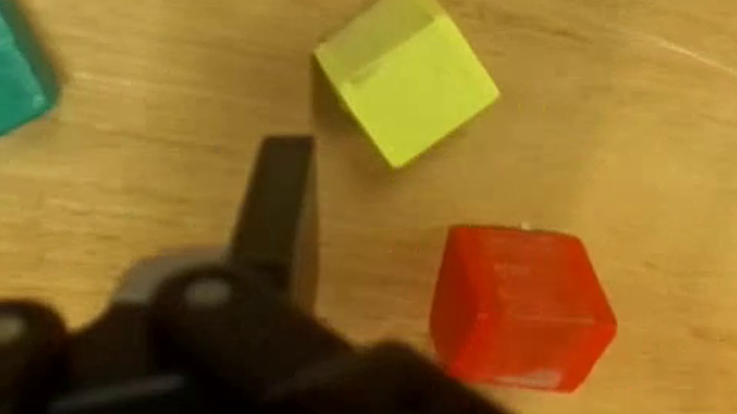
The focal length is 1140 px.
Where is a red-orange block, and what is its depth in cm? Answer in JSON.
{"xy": [525, 326], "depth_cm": 27.9}
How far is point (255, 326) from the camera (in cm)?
10.9
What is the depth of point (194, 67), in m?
0.29
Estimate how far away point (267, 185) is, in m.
0.14
